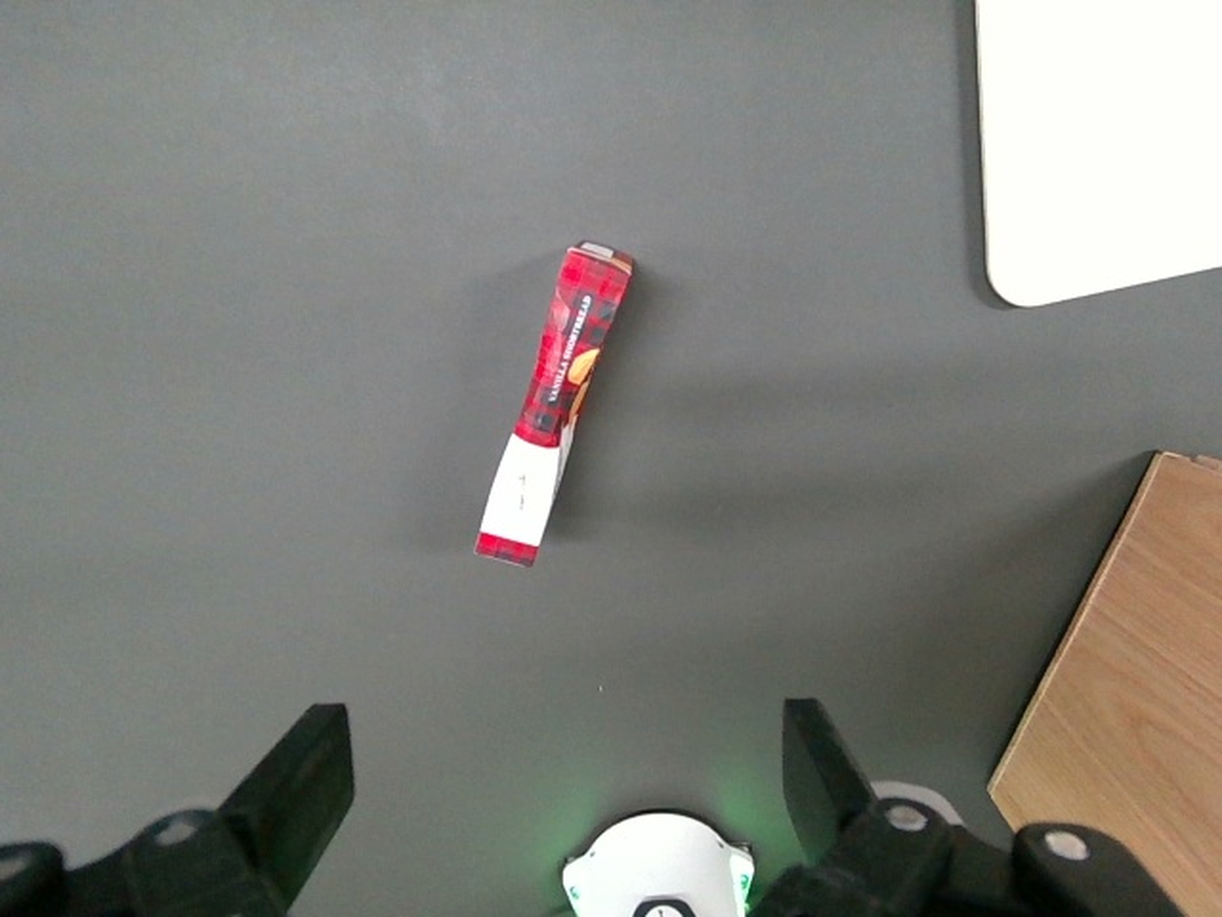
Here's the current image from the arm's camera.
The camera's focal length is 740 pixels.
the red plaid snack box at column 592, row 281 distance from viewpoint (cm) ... 44.2
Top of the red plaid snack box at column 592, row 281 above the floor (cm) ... 10.3
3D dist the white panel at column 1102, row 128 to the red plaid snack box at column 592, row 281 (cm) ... 37.1
